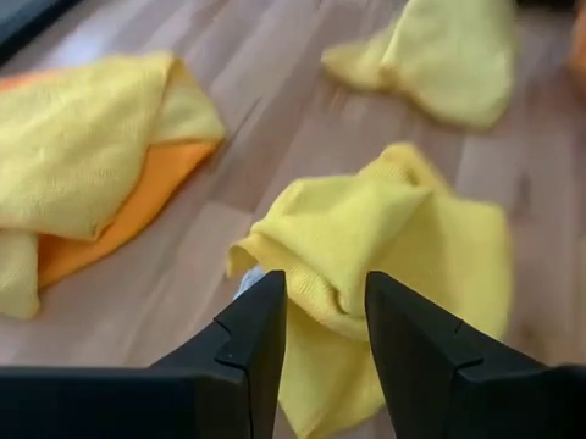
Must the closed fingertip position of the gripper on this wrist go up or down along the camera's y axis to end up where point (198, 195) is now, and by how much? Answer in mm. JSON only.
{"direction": "up", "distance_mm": 38}

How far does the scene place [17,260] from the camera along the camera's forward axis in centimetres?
22.6

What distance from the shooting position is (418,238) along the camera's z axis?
9.41 inches

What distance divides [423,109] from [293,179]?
5.56 inches

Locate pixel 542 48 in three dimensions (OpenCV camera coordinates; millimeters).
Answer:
(258, -178, 406)

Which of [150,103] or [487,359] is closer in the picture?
[487,359]

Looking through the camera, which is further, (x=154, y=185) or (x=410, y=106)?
(x=410, y=106)

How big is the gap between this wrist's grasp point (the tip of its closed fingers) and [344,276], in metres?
0.08

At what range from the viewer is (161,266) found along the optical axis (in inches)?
10.32

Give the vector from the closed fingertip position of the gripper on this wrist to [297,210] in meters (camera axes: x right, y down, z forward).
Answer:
(-0.008, -0.025, 0.111)

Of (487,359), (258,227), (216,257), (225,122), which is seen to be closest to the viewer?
(487,359)

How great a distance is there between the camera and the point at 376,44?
37.3cm

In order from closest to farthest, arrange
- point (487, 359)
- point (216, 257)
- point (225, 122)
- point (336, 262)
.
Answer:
1. point (487, 359)
2. point (336, 262)
3. point (216, 257)
4. point (225, 122)

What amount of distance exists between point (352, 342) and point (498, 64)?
26.8 centimetres

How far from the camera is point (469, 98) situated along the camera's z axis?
0.33 metres

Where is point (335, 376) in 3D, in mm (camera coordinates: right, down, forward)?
(23, 84, 211)

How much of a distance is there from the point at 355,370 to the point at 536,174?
0.22 meters

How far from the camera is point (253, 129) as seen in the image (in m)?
0.33

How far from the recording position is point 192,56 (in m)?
0.38

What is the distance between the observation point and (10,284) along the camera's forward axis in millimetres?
221

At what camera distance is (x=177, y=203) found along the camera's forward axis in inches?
11.38

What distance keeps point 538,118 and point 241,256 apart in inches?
11.78

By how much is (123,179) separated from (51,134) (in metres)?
0.05

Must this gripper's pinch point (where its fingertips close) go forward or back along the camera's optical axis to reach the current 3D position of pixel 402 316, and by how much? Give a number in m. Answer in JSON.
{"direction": "back", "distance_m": 0.032}

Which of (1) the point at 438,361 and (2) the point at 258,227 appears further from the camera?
(2) the point at 258,227

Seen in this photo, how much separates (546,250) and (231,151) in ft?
0.80

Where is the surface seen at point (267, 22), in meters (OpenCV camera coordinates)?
(-0.026, -0.205, 0.412)
